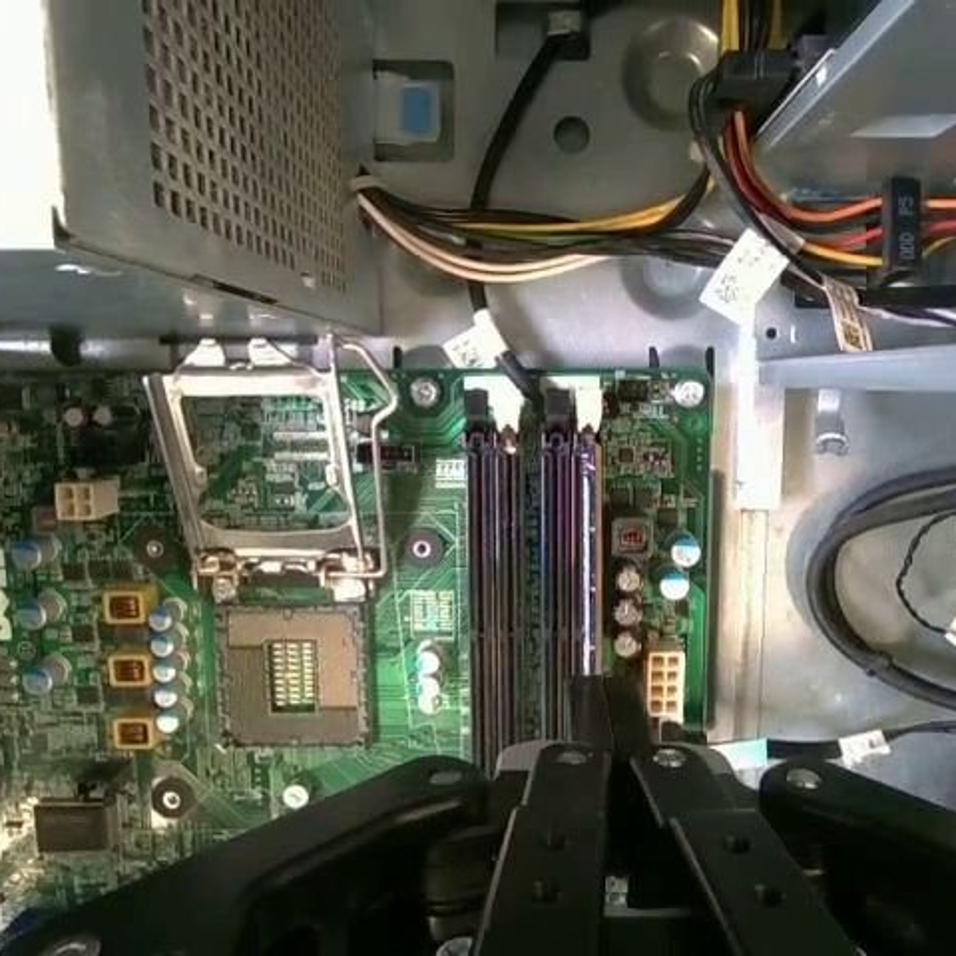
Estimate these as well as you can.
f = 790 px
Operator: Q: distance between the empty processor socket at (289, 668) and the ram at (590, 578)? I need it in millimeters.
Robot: 90 millimeters
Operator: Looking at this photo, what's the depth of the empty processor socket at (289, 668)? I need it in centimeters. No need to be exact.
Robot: 22 centimeters
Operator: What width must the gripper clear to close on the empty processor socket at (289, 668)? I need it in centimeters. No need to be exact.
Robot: 4 centimeters
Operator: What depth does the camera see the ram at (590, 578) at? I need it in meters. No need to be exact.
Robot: 0.21 meters
